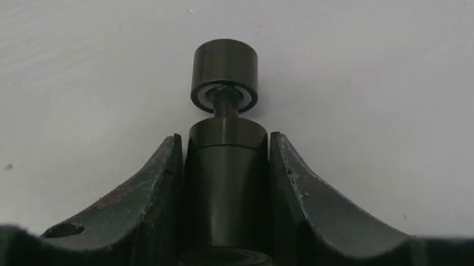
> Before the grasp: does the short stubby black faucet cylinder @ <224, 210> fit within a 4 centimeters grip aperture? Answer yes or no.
yes
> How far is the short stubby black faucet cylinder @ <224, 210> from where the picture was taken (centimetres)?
8.6 centimeters
